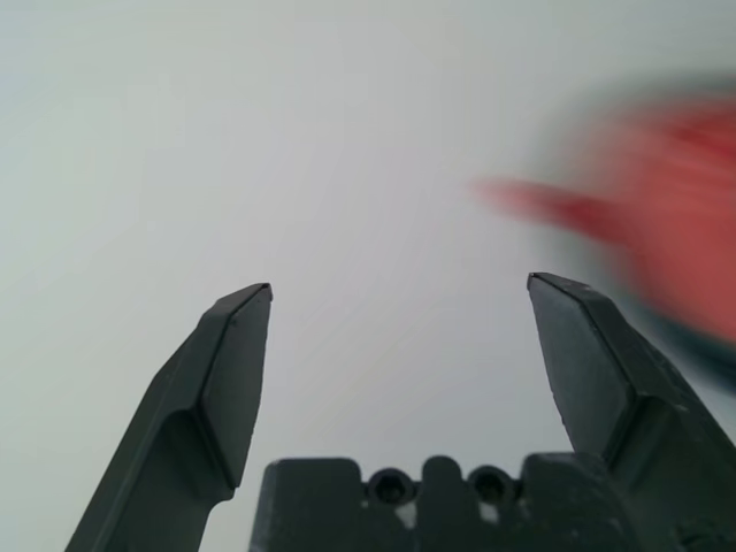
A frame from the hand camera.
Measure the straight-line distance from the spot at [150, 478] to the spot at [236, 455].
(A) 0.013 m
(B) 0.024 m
(B) 0.024 m
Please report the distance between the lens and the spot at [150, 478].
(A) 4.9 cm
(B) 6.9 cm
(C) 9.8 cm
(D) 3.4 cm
(B) 6.9 cm
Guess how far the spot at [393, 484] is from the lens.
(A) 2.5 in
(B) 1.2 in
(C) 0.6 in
(A) 2.5 in
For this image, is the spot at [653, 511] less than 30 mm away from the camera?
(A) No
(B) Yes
(A) No
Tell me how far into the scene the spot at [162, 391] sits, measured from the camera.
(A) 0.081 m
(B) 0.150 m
(A) 0.081 m
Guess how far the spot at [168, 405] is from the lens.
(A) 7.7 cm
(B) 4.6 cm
(A) 7.7 cm
